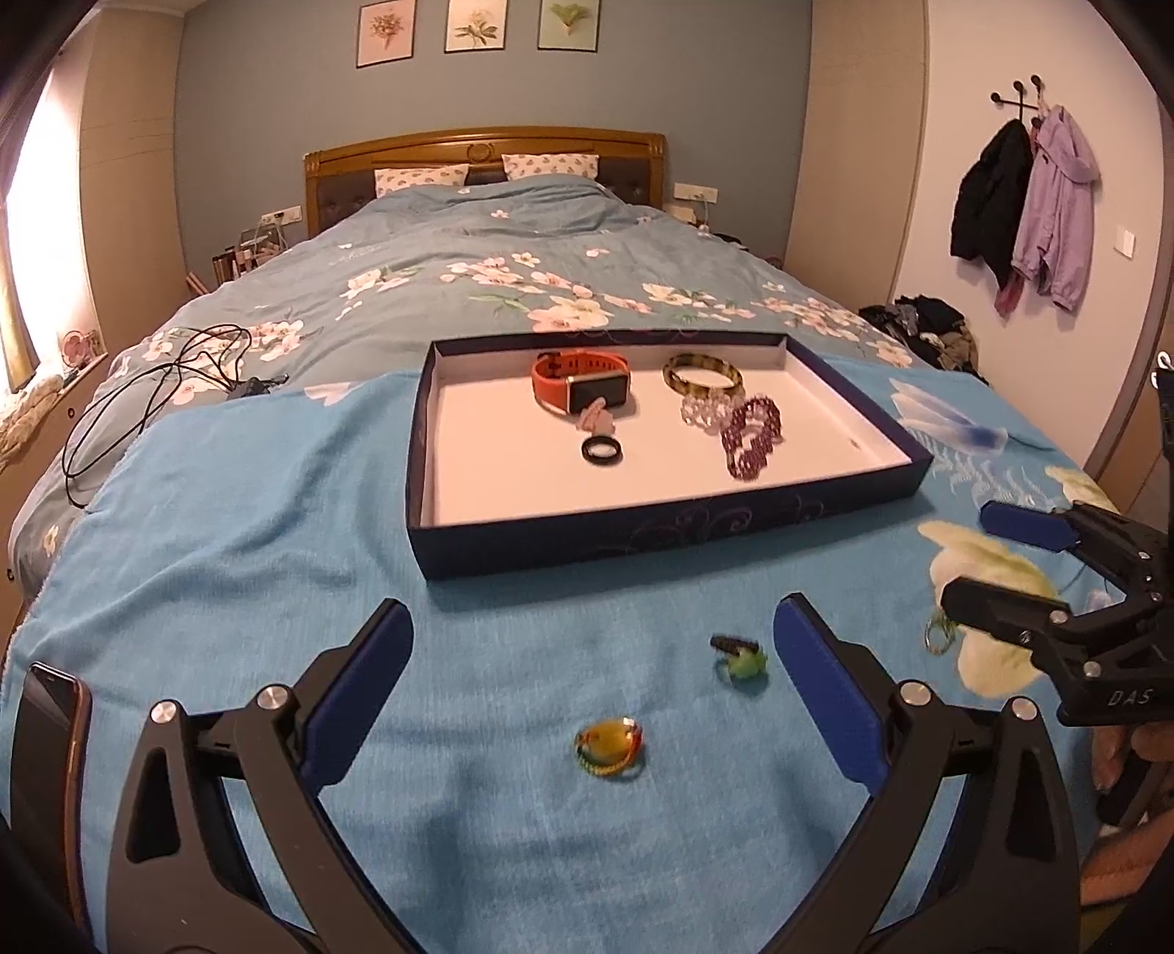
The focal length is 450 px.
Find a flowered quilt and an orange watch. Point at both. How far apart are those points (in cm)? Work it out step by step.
Flowered quilt: pixel (540, 253), depth ≈ 92.9 cm
Orange watch: pixel (572, 385), depth ≈ 26.8 cm
Offset in the image plane ≈ 45.3 cm
Depth offset = 92.9 - 26.8 = 66.1 cm
Straight-line distance = √(offset in the image plane² + depth offset²) = √(45.3² + 66.1²) = 80.1 cm
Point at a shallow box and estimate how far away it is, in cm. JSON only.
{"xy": [503, 492], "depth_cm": 22.6}
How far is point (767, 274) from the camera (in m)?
1.068
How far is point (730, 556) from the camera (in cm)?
20.1
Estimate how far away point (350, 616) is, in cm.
16.0
